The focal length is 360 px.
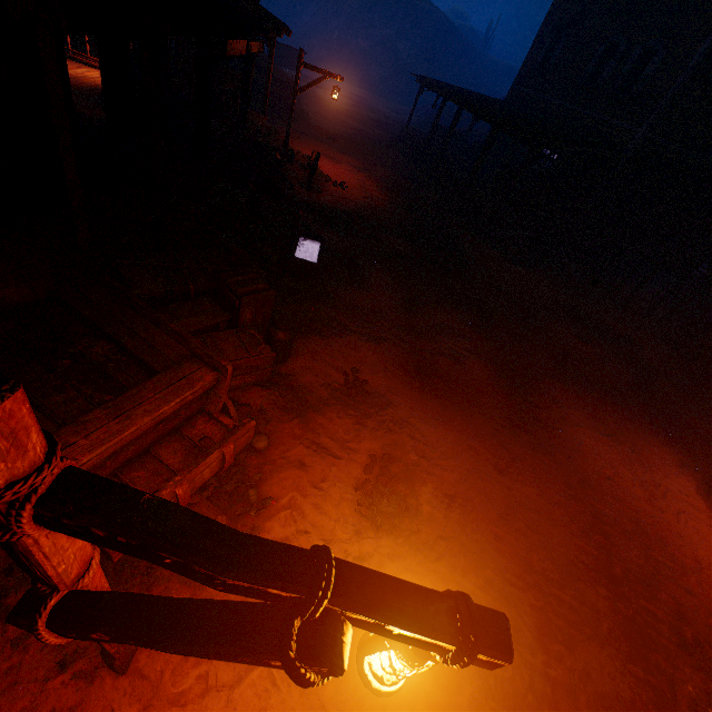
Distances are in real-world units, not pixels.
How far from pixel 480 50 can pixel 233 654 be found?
70.9 meters

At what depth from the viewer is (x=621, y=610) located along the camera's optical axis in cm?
466

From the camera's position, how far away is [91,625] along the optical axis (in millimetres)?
1276

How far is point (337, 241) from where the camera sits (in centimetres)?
999

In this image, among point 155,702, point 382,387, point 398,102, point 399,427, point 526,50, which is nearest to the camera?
point 155,702

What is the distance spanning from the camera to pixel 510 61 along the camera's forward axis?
6253 cm

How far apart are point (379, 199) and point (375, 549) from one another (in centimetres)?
1284

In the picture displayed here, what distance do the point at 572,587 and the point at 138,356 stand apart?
610cm

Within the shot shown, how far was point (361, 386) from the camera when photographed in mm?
6105

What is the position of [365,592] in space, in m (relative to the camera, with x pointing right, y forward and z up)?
(0.03, 1.06, -0.70)

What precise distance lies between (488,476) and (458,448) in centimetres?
60

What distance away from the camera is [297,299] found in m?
7.38

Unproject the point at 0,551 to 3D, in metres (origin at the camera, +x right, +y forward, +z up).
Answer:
(-3.17, 3.18, -1.74)

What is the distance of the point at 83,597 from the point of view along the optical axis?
1387mm

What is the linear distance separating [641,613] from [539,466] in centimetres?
215

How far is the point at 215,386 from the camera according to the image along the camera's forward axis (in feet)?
11.7

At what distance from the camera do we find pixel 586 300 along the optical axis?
1306cm

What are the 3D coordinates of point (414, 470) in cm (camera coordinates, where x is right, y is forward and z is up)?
(85, 521, -167)

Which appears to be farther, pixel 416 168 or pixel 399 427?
pixel 416 168

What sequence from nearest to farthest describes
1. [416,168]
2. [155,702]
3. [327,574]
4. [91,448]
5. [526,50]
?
[327,574], [91,448], [155,702], [416,168], [526,50]

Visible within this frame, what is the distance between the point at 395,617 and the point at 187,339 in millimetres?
3154

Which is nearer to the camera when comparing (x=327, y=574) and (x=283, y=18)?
(x=327, y=574)

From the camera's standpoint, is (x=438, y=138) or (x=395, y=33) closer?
(x=438, y=138)
